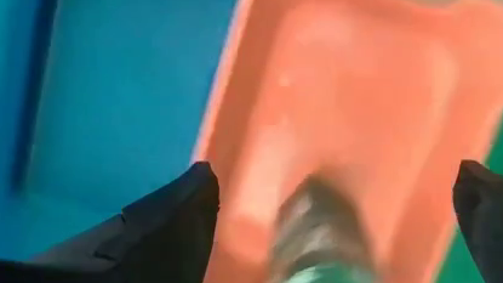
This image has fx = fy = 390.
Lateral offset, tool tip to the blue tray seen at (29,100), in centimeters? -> 18.6 cm left
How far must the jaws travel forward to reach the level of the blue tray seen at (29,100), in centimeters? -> Approximately 14.4 cm
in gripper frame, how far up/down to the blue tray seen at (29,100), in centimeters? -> 2.2 cm down
